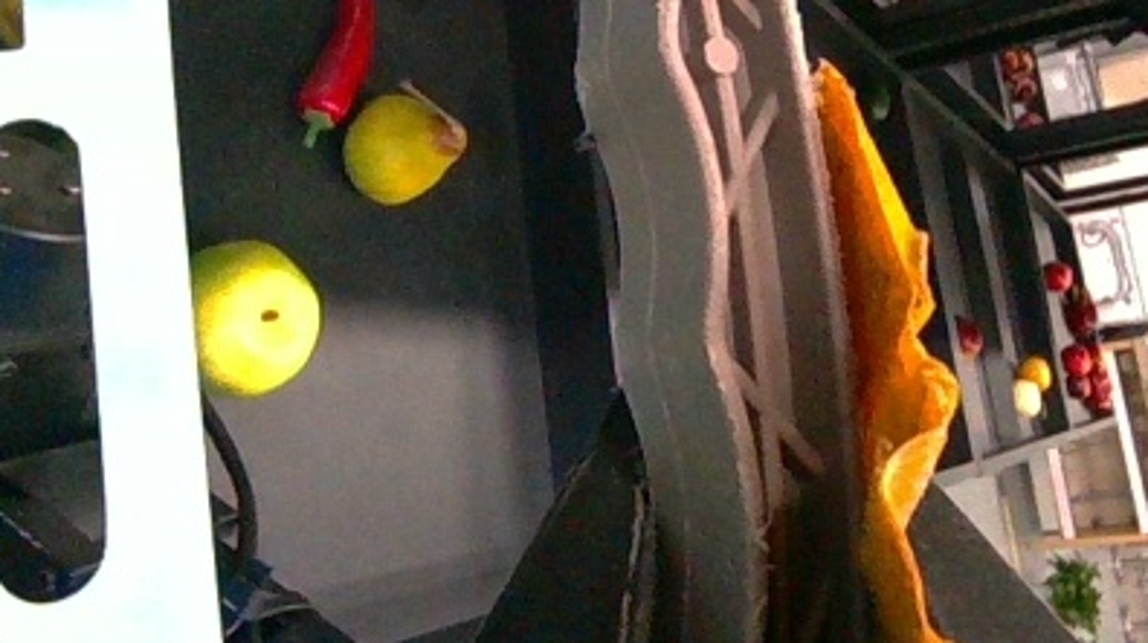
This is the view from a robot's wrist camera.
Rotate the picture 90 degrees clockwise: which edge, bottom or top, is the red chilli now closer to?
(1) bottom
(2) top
2

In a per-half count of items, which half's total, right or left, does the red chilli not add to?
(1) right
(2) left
1

